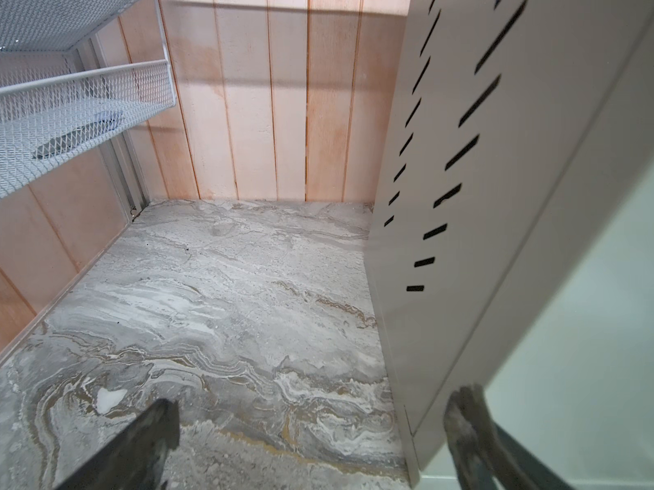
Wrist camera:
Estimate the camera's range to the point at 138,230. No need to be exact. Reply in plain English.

14 inches or so.

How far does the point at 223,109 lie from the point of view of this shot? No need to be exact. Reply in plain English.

About 16 inches.

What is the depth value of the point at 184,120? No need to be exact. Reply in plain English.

About 16 inches.

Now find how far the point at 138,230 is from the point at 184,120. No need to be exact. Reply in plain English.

Roughly 7 inches.

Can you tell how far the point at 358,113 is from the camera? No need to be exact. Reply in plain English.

It's about 16 inches away.

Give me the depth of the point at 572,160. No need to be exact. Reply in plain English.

3 inches.

